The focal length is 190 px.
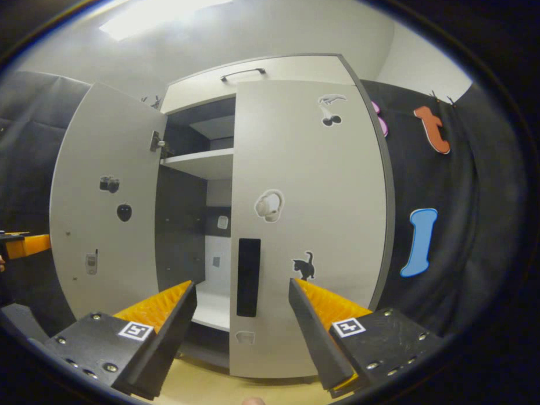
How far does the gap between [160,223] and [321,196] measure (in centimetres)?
40.4

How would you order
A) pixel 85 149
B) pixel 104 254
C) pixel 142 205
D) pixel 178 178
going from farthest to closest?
pixel 178 178, pixel 142 205, pixel 104 254, pixel 85 149

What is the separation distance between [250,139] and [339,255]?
0.253m

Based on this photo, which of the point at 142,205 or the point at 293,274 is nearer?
the point at 293,274

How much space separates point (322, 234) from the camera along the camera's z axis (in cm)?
26.9

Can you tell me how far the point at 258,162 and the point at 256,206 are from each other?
0.081 metres

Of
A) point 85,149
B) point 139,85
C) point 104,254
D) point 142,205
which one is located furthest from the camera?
point 139,85

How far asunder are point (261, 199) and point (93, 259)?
35.0 centimetres

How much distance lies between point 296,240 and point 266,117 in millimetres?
238

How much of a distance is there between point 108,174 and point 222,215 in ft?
1.459

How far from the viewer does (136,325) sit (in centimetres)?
5.8

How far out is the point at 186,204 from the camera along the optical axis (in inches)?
21.55

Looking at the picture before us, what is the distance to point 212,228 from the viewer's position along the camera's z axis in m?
0.669

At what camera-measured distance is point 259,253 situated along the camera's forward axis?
0.278 m

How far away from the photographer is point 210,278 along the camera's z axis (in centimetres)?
65.2

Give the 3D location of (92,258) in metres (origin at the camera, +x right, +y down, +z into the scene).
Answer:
(-0.331, 0.123, 0.223)

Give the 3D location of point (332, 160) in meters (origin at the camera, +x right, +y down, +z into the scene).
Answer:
(0.100, -0.075, 0.280)

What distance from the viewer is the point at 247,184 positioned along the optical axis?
0.974 ft

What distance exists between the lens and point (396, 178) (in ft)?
1.847

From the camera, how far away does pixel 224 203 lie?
67.5cm

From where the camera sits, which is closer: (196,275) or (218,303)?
(218,303)

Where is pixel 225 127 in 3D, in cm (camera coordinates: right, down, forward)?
(-13.6, -27.5, 55.0)

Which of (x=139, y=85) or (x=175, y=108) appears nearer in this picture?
(x=175, y=108)
